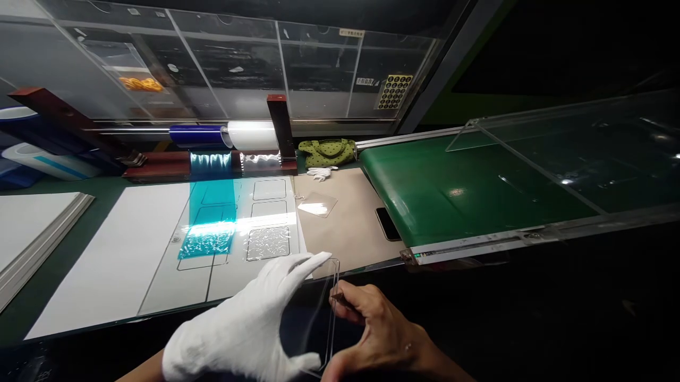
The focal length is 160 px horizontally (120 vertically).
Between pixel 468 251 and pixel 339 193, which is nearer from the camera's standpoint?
pixel 468 251

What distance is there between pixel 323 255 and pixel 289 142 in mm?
530

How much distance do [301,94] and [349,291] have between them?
0.688 meters

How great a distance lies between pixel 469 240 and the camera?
0.330 meters

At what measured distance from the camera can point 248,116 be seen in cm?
58.5

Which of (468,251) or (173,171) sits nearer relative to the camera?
(468,251)

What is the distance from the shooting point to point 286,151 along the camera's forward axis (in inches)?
23.82

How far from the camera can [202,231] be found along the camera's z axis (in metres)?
0.495

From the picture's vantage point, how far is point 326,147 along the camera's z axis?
745 millimetres

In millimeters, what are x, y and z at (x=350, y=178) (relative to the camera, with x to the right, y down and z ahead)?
(57, -71, 712)

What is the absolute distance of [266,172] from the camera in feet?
1.869

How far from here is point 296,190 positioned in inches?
25.00

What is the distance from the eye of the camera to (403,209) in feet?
1.336

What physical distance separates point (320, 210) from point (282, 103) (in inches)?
17.22

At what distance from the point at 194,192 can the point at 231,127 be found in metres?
0.305

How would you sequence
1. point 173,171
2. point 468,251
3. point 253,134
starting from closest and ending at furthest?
1. point 468,251
2. point 253,134
3. point 173,171

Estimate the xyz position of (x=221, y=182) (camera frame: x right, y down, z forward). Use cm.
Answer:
(-38.0, -3.5, 54.2)

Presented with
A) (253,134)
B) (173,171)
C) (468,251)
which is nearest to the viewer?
(468,251)

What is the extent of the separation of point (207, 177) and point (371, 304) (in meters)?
0.651

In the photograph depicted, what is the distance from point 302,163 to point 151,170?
21.11 inches

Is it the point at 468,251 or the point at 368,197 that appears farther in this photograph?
the point at 368,197

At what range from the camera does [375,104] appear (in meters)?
0.632

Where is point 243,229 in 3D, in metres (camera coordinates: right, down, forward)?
(-0.289, 0.160, 0.507)
